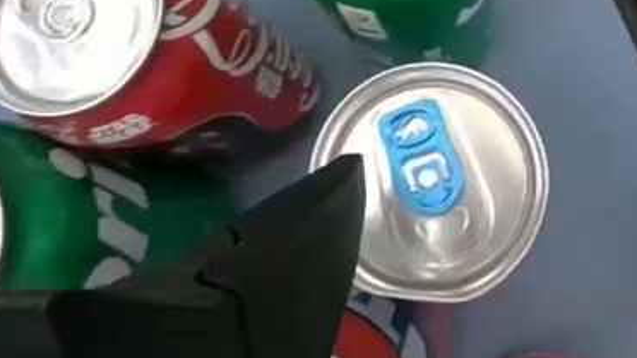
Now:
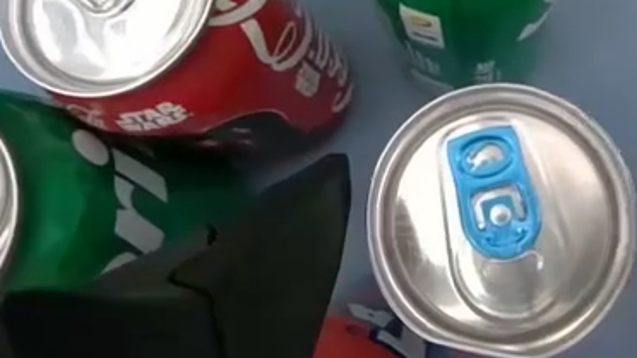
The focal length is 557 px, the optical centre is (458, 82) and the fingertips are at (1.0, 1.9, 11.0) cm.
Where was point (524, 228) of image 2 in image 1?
[449, 187]
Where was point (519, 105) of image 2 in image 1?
[439, 80]
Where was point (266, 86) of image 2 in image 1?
[225, 91]
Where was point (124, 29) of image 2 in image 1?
[84, 52]
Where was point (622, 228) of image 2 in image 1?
[538, 181]
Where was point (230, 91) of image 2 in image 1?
[190, 98]
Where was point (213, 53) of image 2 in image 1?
[167, 65]
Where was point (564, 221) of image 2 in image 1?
[485, 179]
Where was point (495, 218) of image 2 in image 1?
[424, 181]
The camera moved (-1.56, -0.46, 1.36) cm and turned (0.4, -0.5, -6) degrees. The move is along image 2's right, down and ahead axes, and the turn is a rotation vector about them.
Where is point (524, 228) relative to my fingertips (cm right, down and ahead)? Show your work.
Same point in image 1: (449, 187)
Lens distortion: small
Without the rotation = (449, 187) rotated by (-0.4, 0.5, 6) degrees = (443, 190)
Parallax in x = 443 - 524 = -81 px
Pixels from centre = 443 - 458 = -15 px
Depth = (focal length * move right - pixels from centre * move ahead) / parallax = (557 * (-1.56) - (-15) * 1.36) / (-81) = (-868.92 - (-20.4)) / (-81) = -848.52 / (-81) = 10.5 cm
Right of the camera = (x - centre x) * depth / focal length = (524 - 458) * 10.5 / 557 = 1.2 cm
Down from the camera = (y - centre y) * depth / focal length = (228 - 82) * 10.5 / 557 = 2.8 cm
From the fingertips = (right, down, depth) - fingertips = (1.2, 2.8, 10.5) - (1.0, 1.9, 11.0) = (0.2, 0.9, -0.5) cm
Would the fingertips close on that exact spot? yes
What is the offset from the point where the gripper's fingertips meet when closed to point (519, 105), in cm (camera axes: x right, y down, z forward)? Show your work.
Same point in image 1: (439, 80)
Lens distortion: small
Without the rotation = (439, 80) rotated by (-0.4, 0.5, 6) degrees = (444, 82)
Parallax in x = 444 - 519 = -75 px
Pixels from centre = 444 - 458 = -14 px
Depth = (focal length * move right - pixels from centre * move ahead) / parallax = (557 * (-1.56) - (-14) * 1.36) / (-75) = (-868.92 - (-19.04)) / (-75) = -849.88 / (-75) = 11.3 cm
Right of the camera = (x - centre x) * depth / focal length = (519 - 458) * 11.3 / 557 = 1.2 cm
Down from the camera = (y - centre y) * depth / focal length = (105 - 82) * 11.3 / 557 = 0.5 cm
From the fingertips = (right, down, depth) - fingertips = (1.2, 0.5, 11.3) - (1.0, 1.9, 11.0) = (0.2, -1.4, 0.3) cm
Would the fingertips close on that exact spot? maybe
